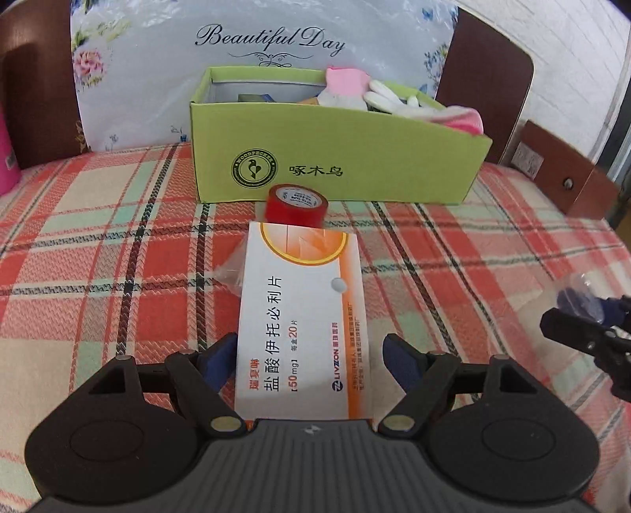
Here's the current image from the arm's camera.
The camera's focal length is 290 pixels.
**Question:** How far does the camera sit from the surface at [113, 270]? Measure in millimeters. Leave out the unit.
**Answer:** 171

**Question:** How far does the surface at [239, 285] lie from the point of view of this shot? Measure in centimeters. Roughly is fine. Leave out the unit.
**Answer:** 18

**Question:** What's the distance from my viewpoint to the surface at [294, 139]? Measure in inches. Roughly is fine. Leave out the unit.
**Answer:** 8

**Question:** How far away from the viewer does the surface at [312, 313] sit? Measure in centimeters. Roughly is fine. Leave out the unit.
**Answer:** 14

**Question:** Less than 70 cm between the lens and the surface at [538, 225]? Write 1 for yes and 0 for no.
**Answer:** 1

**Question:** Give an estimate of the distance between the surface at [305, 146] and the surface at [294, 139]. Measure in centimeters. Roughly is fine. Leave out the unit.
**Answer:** 1

